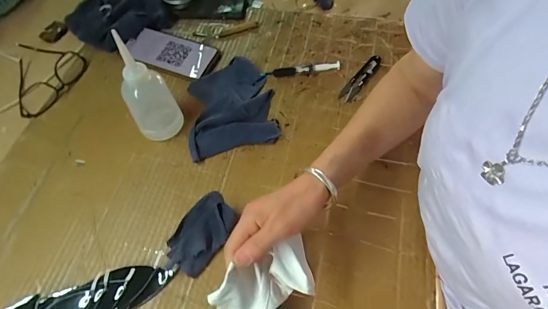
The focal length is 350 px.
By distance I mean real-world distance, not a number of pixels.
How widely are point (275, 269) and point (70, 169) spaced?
0.337 m

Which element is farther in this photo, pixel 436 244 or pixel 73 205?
pixel 73 205

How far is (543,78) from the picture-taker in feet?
0.665

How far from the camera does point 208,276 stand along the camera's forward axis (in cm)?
42.5

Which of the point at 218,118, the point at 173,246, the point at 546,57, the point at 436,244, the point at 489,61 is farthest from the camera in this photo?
the point at 218,118

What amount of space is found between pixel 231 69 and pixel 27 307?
0.399 meters

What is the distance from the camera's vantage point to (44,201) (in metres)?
0.473

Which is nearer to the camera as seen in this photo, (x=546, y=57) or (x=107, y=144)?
(x=546, y=57)

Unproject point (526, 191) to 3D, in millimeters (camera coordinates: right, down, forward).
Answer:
(159, 23, 221)

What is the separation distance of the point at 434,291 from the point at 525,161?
24.4 centimetres

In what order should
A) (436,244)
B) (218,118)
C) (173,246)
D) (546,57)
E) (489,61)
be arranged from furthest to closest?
(218,118) → (173,246) → (436,244) → (489,61) → (546,57)

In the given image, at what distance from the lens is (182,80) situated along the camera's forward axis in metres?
0.568

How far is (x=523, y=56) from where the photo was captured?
0.700 ft

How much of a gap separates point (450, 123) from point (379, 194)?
207mm

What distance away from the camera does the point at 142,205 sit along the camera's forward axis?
46.8 cm

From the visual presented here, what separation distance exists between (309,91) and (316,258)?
0.860 ft

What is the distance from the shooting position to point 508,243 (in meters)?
0.236

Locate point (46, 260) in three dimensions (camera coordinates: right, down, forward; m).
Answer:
(-0.284, 0.132, 0.438)

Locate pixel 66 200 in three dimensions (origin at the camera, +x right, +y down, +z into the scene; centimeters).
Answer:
(-28.1, 6.2, 47.4)

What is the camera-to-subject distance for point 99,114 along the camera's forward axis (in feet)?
1.797

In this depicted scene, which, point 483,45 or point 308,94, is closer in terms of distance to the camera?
point 483,45

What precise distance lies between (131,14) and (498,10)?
22.23 inches

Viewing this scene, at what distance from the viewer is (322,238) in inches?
17.40
